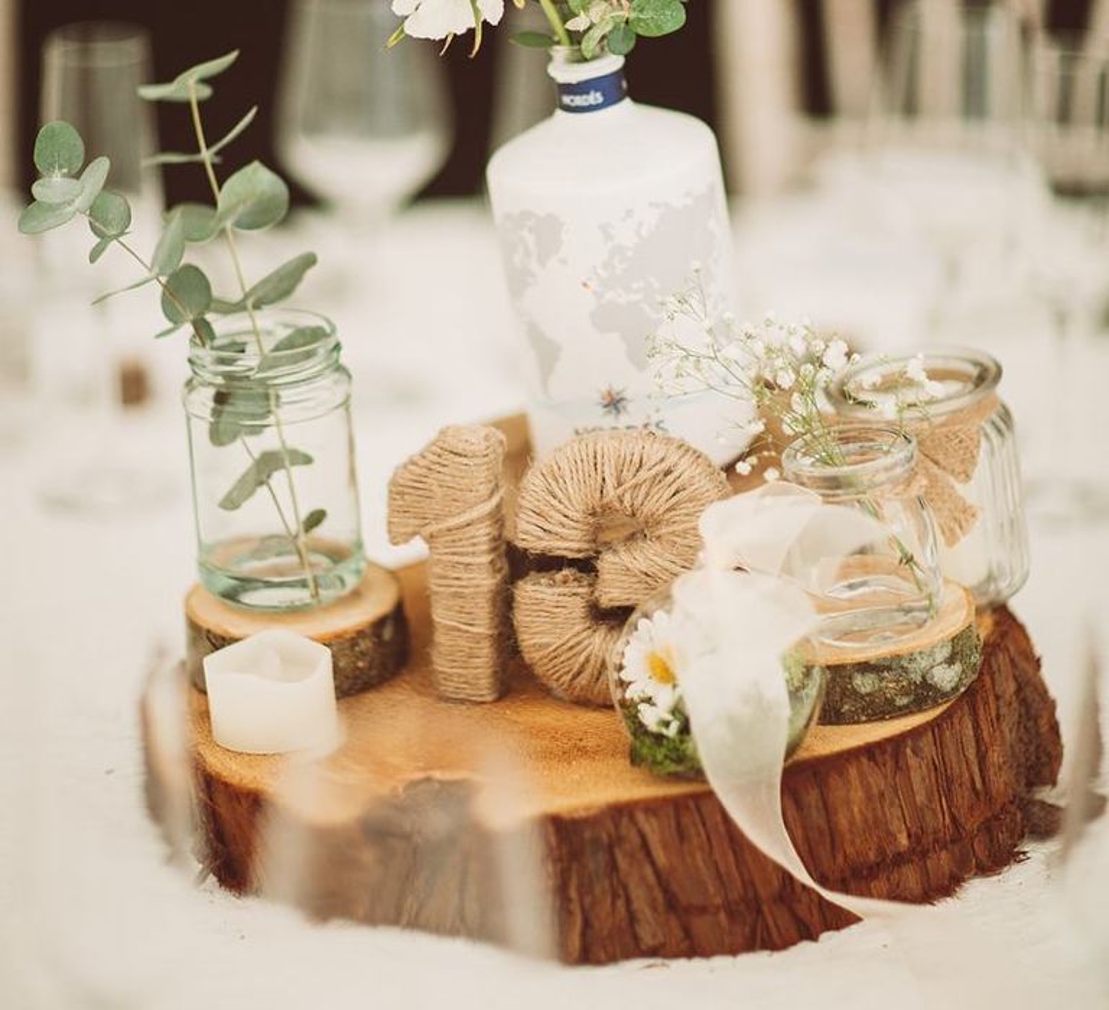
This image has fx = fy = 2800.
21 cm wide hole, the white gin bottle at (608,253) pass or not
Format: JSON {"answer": true}
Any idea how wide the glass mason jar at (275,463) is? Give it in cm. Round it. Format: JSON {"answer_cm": 7}
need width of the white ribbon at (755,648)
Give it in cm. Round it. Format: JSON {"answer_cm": 4}
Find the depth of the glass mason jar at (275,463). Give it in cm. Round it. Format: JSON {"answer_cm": 114}
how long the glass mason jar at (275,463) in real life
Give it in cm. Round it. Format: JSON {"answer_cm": 12}
